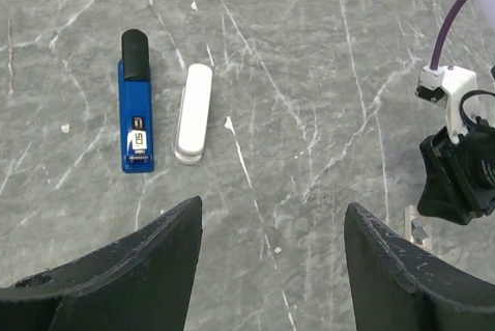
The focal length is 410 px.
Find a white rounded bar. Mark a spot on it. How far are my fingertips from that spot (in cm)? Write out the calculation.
Where the fingertips would meet: at (272, 209), depth: about 14.9 cm
White rounded bar: at (194, 112), depth: about 43.1 cm
Ahead = object depth - fingertip depth = 43.1 - 14.9 = 28.2 cm
Right of the fingertips: about -9.4 cm
Down from the fingertips: about -6.9 cm
Total distance = sqrt(ahead^2 + right^2 + down^2) = sqrt(28.2^2 + (-9.4)^2 + (-6.9)^2) = 30.5 cm
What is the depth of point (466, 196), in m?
0.411
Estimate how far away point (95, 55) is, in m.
0.475
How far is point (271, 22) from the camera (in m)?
0.601
